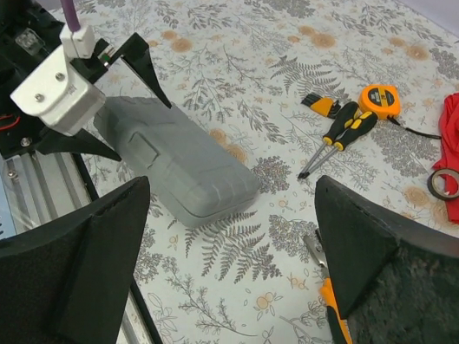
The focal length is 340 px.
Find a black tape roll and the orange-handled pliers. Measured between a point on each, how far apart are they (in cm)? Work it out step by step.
Black tape roll: pixel (447, 171), depth ≈ 44.4 cm
Orange-handled pliers: pixel (315, 252), depth ≈ 38.2 cm
Gap in the image plane ≈ 20.8 cm
Depth gap = 44.4 - 38.2 = 6.2 cm
Total distance = √(gap in the image plane² + depth gap²) = √(20.8² + 6.2²) = 21.7 cm
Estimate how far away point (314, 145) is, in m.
0.49
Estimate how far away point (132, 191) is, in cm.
12.4
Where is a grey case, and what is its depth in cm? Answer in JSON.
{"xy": [204, 185], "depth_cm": 34.1}
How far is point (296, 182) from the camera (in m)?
0.46
